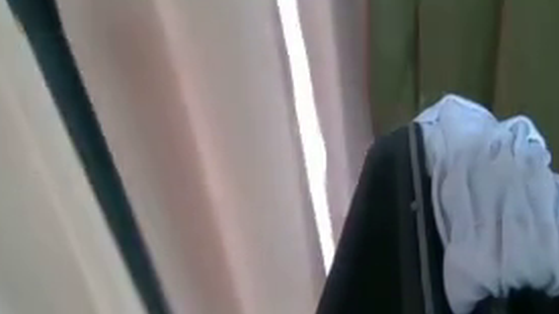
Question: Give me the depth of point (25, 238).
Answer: 77.0 centimeters

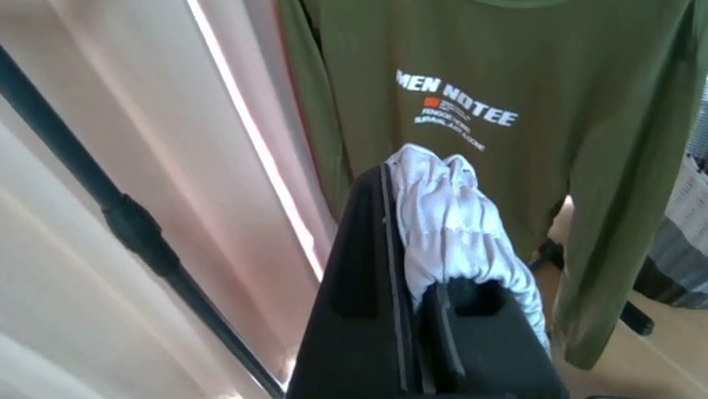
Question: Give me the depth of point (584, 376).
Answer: 97.3 centimeters

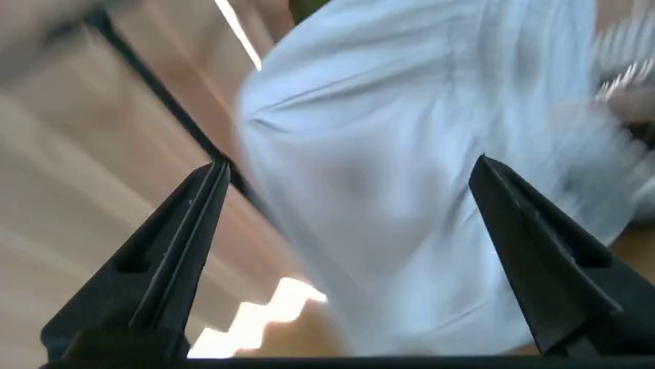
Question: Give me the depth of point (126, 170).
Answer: 64.1 centimeters

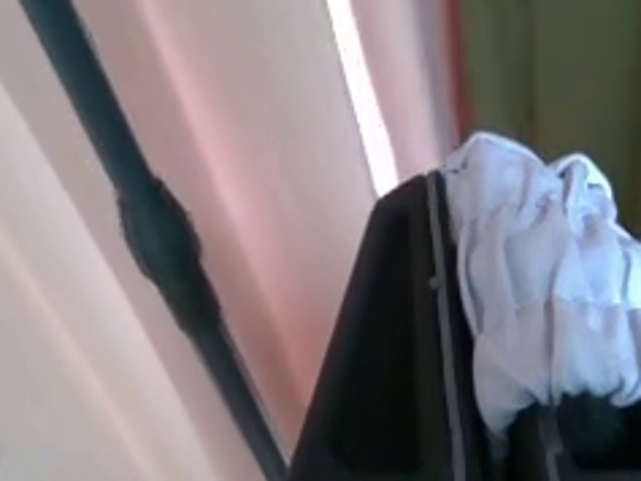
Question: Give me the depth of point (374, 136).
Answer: 60.1 centimeters

